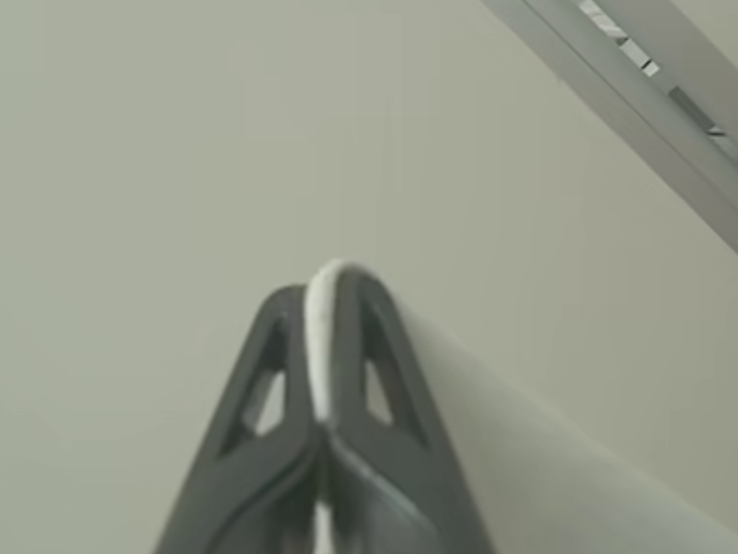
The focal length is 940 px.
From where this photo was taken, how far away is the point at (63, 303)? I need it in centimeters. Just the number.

81.8

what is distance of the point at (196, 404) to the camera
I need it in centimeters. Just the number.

80.6

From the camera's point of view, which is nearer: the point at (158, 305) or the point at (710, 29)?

point at (710, 29)

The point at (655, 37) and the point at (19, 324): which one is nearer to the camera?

point at (655, 37)

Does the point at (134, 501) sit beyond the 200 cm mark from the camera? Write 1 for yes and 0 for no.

0

